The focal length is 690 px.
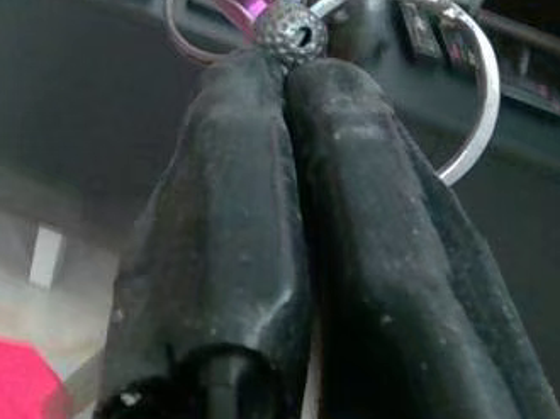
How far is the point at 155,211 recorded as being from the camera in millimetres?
65

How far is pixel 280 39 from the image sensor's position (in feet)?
0.310

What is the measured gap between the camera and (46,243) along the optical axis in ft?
3.482

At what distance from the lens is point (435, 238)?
0.063m

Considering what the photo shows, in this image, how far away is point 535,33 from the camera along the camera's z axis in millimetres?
967

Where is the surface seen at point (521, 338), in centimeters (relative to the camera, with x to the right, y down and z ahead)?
(2.2, 1.2, 6.7)

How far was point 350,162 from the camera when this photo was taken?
66 mm

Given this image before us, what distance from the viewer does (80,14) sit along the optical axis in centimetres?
74.4

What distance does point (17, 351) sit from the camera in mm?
499

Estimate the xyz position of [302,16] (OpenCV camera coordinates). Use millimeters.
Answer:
(3, -28, 96)

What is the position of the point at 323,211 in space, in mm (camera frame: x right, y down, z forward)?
(4, 0, 64)

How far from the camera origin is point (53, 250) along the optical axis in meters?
1.069

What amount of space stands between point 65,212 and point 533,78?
0.659 m
